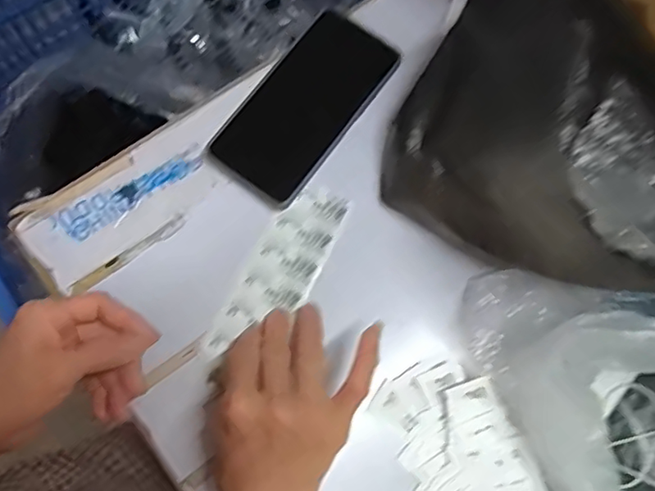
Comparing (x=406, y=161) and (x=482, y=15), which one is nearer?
(x=482, y=15)

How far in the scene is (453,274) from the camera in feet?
1.408

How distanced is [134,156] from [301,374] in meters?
0.216

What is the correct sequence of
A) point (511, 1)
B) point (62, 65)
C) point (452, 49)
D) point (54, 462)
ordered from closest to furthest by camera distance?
1. point (511, 1)
2. point (452, 49)
3. point (54, 462)
4. point (62, 65)

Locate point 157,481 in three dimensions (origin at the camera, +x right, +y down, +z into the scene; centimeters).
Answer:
(-13.0, 18.1, 40.9)

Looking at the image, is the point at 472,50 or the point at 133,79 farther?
the point at 133,79

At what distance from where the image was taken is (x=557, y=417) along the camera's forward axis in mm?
350

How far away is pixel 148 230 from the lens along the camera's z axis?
41.1cm

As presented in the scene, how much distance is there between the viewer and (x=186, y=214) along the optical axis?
0.418m

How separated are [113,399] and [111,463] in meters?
0.106

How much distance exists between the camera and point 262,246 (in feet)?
1.372

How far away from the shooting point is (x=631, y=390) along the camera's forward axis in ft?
1.300

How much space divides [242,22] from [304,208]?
0.795m

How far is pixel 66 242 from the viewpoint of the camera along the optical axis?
40.2 cm

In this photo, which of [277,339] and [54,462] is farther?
[54,462]

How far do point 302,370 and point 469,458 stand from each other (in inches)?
5.06

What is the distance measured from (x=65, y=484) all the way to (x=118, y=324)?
0.164 m

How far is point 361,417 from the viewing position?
0.399 meters

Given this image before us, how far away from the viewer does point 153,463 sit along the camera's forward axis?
416 mm

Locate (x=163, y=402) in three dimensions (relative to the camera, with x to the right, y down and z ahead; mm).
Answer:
(-115, 110, 377)

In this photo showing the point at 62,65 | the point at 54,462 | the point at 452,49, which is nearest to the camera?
the point at 452,49

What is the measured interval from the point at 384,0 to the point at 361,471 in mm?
378

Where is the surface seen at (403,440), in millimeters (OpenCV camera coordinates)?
(52, 137, 391)
